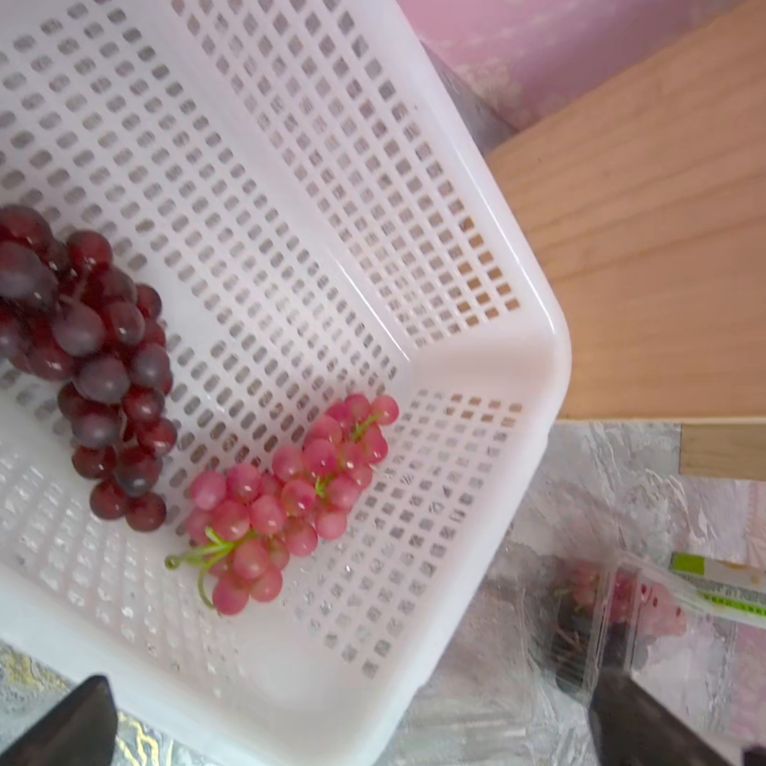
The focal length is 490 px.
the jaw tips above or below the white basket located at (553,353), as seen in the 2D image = Below.
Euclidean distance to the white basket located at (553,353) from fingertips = 237 mm.
